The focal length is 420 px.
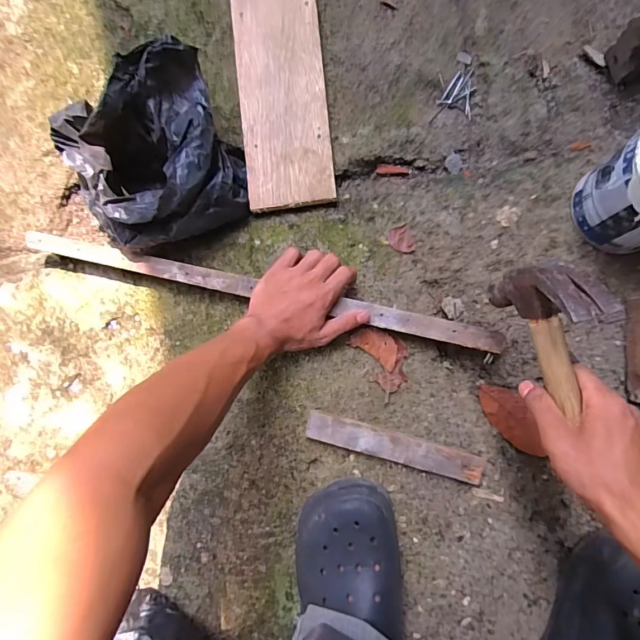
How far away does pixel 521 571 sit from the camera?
494 millimetres

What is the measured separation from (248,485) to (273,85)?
20.02 inches

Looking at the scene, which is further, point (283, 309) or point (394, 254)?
point (394, 254)

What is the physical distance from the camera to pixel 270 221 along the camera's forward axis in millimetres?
547

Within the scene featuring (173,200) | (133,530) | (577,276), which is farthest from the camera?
(173,200)

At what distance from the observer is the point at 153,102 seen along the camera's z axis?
0.488m

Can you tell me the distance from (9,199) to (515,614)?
0.842 meters

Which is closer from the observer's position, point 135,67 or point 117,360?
point 135,67

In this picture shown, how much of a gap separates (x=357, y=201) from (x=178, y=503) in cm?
44.8

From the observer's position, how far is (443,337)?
0.479 meters

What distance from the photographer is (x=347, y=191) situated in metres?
0.555

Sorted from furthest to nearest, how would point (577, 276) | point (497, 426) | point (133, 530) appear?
1. point (497, 426)
2. point (577, 276)
3. point (133, 530)

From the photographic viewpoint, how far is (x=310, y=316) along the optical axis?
1.529 ft

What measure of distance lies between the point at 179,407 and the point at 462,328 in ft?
1.057

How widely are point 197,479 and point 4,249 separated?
41.8 centimetres

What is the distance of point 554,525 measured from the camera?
0.501 meters

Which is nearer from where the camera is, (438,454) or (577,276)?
(577,276)

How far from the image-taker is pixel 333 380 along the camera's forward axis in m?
0.524

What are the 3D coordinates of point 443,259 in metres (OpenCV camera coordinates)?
(0.154, -0.076, 0.523)

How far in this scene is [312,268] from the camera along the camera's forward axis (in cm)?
47.5

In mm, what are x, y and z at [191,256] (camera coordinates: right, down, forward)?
(-169, -84, 549)

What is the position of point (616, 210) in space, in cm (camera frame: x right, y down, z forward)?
(30.1, -11.1, 42.4)

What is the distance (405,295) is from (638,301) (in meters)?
0.253
